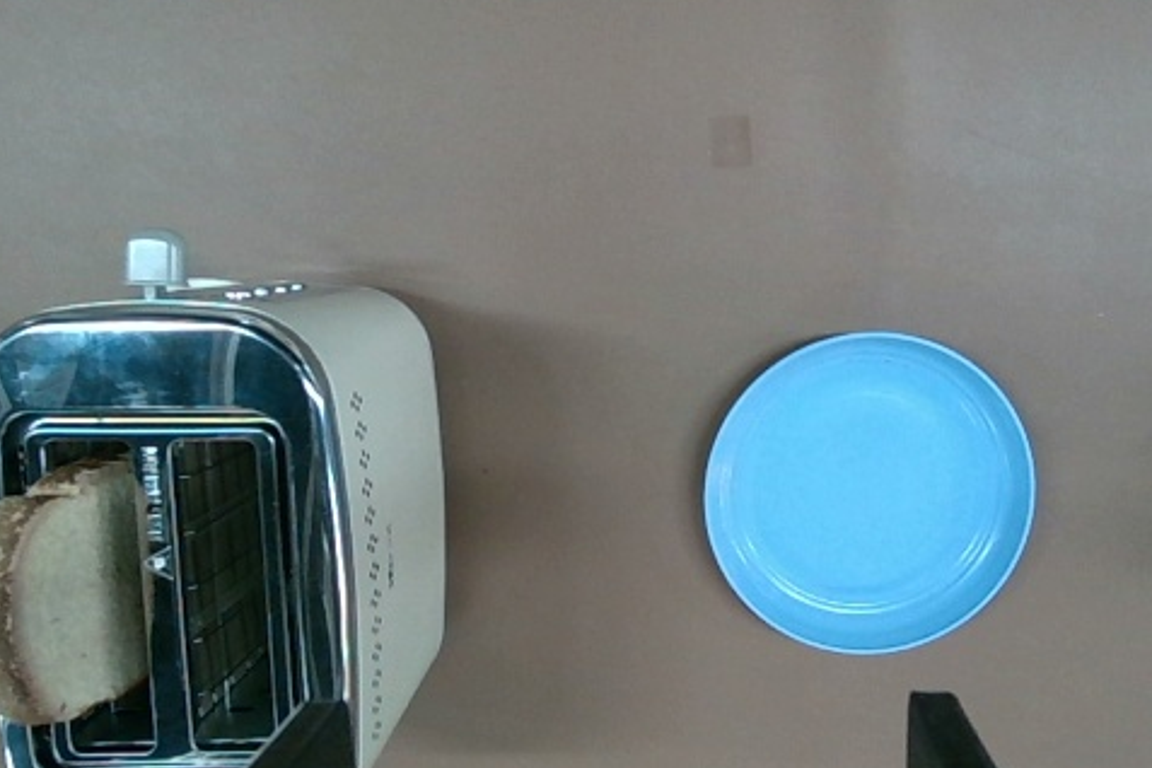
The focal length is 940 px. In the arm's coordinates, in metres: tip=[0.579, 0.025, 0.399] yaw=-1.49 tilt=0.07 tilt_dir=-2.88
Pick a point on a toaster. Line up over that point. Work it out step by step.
Toaster: at (266, 409)
Spot straight below the gripper: (671, 361)
Offset right in the picture ≈ -0.162 m
Offset up in the picture ≈ 0.013 m (measured in the arm's xy plane; from this camera angle, the point appears below the landing spot)
Picture right, in the arm's axes = (cos(yaw), sin(yaw)) = (cos(-1.49), sin(-1.49)) = (0.081, -0.997)
Picture up, in the arm's axes = (-sin(yaw), cos(yaw)) = (0.997, 0.081)
Move = offset right * picture right + offset up * picture up = -0.162 * (0.081, -0.997) + 0.013 * (0.997, 0.081) = (0.000, 0.163) m
Target = tip + move = (0.579, 0.025) + (0.000, 0.163) = (0.579, 0.188) m
Length of the move = sqrt(0.000^2 + 0.163^2) = 0.163 m
Already lined up (within 0.02 m)? 0.163 >= 0.02, so no
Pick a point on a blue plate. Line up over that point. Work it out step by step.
Blue plate: at (873, 481)
Spot straight below the gripper: (671, 361)
Offset right in the picture ≈ 0.121 m
Offset up in the picture ≈ -0.076 m
Picture right, in the arm's axes = (cos(yaw), sin(yaw)) = (cos(-1.49), sin(-1.49)) = (0.081, -0.997)
Picture up, in the arm's axes = (-sin(yaw), cos(yaw)) = (0.997, 0.081)
Move = offset right * picture right + offset up * picture up = 0.121 * (0.081, -0.997) + (-0.076) * (0.997, 0.081) = (-0.066, -0.127) m
Target = tip + move = (0.579, 0.025) + (-0.066, -0.127) = (0.513, -0.102) m
Length of the move = sqrt((-0.066)^2 + (-0.127)^2) = 0.143 m
Already lined up (within 0.02 m)? 0.143 >= 0.02, so no
